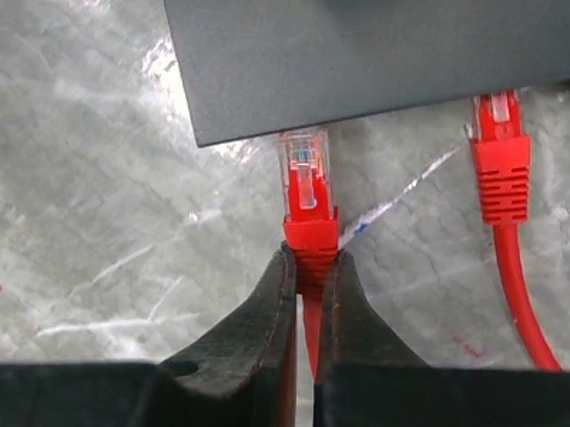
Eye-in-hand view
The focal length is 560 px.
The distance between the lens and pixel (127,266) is 17.3 centimeters.
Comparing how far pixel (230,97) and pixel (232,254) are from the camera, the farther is pixel (232,254).
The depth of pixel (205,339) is 9.1 centimeters.
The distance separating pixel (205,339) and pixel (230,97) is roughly 6.2 centimeters.
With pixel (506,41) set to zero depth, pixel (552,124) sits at 2.5 centimeters.
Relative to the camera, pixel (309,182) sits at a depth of 13.4 centimeters.
